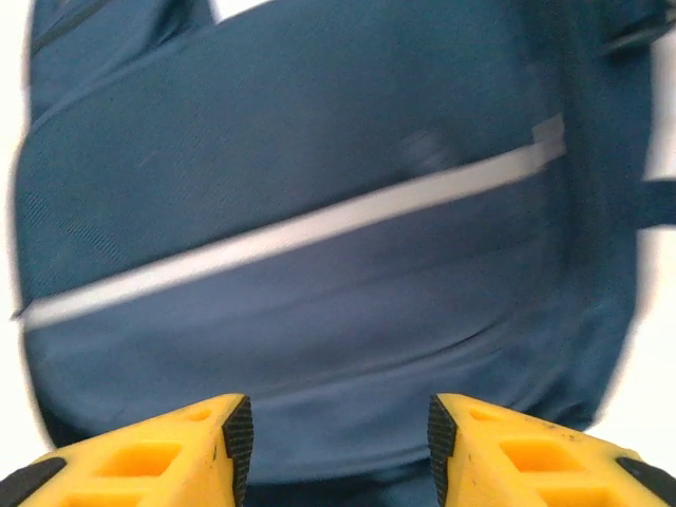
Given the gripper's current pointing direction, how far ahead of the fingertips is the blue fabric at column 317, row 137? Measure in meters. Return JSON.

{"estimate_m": 0.120}

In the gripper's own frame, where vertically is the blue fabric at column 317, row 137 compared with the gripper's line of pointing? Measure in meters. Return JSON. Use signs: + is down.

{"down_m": -0.040}

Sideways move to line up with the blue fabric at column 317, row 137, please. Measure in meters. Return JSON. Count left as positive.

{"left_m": 0.009}

